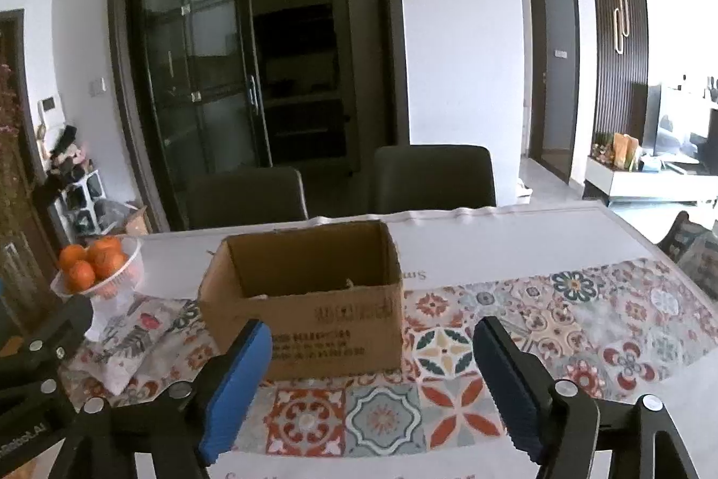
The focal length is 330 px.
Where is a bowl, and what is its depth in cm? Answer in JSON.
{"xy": [109, 279], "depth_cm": 50.5}
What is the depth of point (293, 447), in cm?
31.7
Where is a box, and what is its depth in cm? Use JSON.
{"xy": [307, 301], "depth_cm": 33.1}
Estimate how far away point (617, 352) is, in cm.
37.2
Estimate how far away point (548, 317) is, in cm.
46.3
